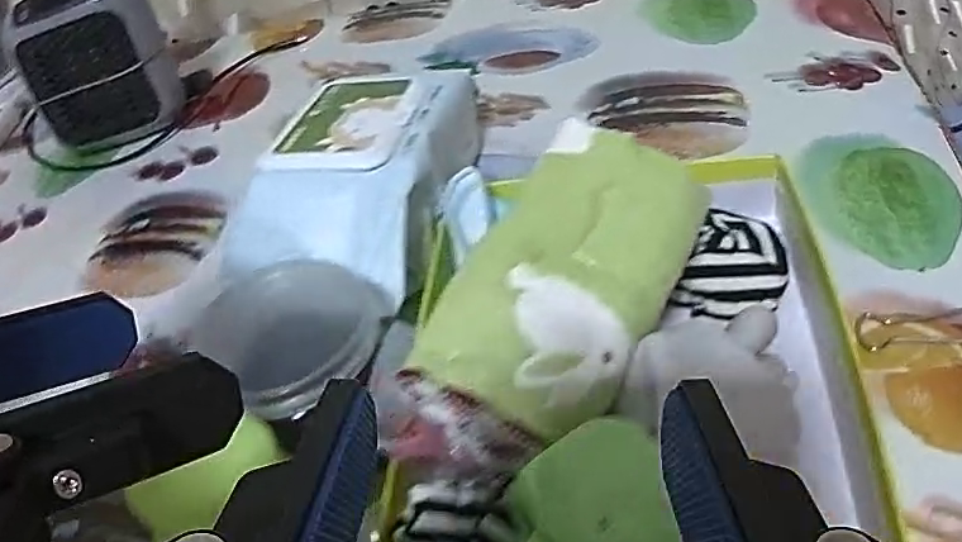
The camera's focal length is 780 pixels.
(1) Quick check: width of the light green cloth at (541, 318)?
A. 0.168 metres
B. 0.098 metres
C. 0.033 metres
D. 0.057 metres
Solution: D
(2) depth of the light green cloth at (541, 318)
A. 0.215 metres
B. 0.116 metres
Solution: A
